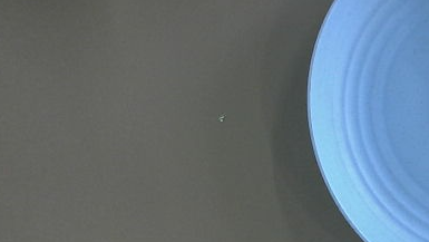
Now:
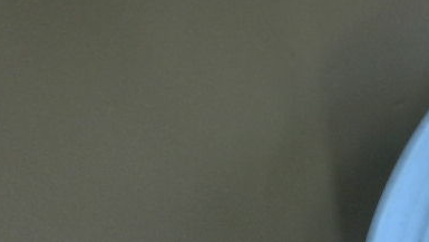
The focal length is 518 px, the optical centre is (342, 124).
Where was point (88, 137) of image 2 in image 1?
[175, 29]
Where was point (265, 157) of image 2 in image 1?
[265, 35]
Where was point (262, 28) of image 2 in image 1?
out of view
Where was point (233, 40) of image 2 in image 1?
out of view
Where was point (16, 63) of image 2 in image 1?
out of view
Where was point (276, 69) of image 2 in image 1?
out of view
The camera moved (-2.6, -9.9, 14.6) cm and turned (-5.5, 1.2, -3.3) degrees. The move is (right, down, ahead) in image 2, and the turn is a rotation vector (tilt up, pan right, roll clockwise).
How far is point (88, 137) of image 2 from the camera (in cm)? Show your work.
In image 1: (175, 29)
Lens distortion: small
Without the rotation = (175, 29) rotated by (5.5, -1.2, 3.3) degrees = (166, -35)
Parallax in y = -35 - 137 = -172 px
Pixels from centre = -35 - 124 = -159 px
Depth = (focal length · move down - pixels from centre · move ahead) / parallax = (518 · (-9.9) - (-159) · 14.6) / (-172) = (-5128.2 - (-2321.4)) / (-172) = -2806.8 / (-172) = 16.3 cm
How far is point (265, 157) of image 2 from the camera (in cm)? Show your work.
In image 1: (265, 35)
Lens distortion: small
Without the rotation = (265, 35) rotated by (5.5, -1.2, 3.3) degrees = (259, -22)
Parallax in y = -22 - 157 = -179 px
Pixels from centre = -22 - 124 = -146 px
Depth = (focal length · move down - pixels from centre · move ahead) / parallax = (518 · (-9.9) - (-146) · 14.6) / (-179) = (-5128.2 - (-2131.6)) / (-179) = -2996.6 / (-179) = 16.7 cm
